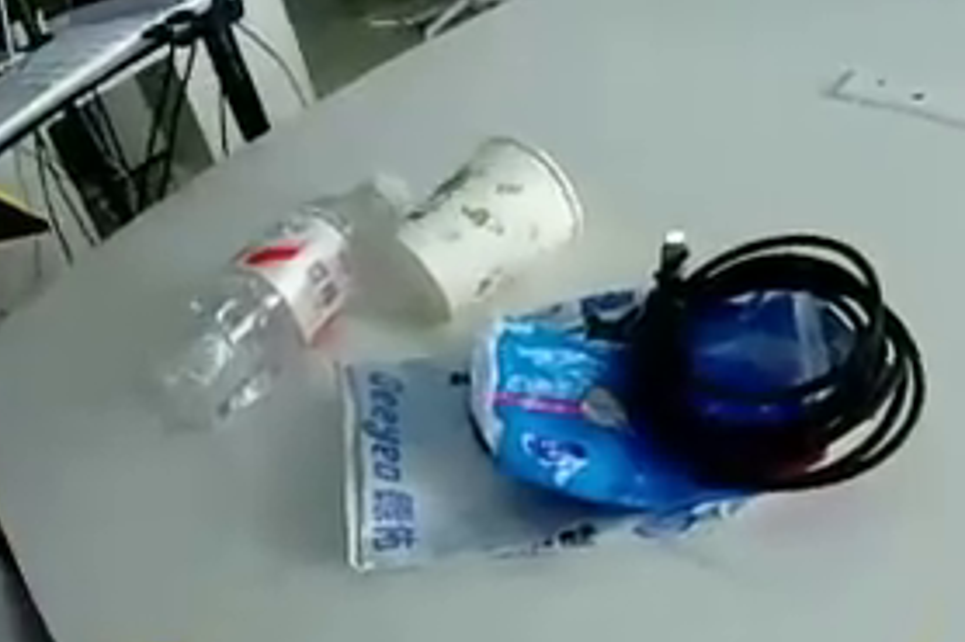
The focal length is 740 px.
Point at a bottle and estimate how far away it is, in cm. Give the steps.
Position in the image: (289, 286)
Endpoints: (239, 256), (318, 335)
Apparent span = √((318 - 239)² + (335 - 256)²) = 112 px
Actual span ≈ 5.5 cm
Distance from the camera = focal length · actual span / apparent span = 740 · 5.5 / 112 = 36.3 cm
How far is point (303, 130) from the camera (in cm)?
61.6
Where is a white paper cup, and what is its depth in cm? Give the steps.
Position in the image: (505, 209)
Endpoints: (407, 274), (559, 170)
Apparent span = √((559 - 407)² + (274 - 170)²) = 184 px
Actual span ≈ 8.8 cm
Distance from the camera = focal length · actual span / apparent span = 740 · 8.8 / 184 = 35.4 cm
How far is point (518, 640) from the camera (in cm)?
22.5
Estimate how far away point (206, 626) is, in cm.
24.8
